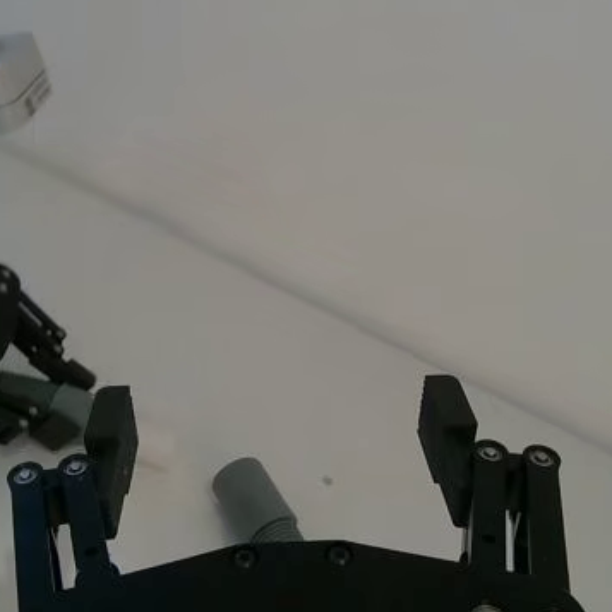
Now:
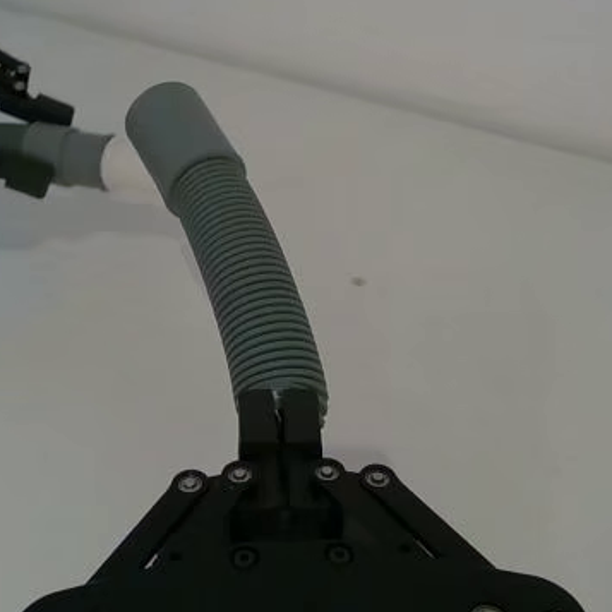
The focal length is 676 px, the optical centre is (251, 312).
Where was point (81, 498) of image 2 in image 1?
out of view
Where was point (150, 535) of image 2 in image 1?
on the gripper
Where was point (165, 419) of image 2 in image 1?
hidden
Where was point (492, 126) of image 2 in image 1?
[431, 358]
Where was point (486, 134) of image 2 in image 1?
[424, 363]
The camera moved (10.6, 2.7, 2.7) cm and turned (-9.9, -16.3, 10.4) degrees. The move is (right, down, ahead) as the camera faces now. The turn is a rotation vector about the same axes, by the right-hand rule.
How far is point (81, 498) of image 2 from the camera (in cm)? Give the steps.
In image 1: out of view, so can't triangulate
Estimated depth ≈ 24.5 cm
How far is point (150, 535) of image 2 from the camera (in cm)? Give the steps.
In image 1: it moves with the camera, so can't triangulate
Estimated depth ≈ 13.7 cm
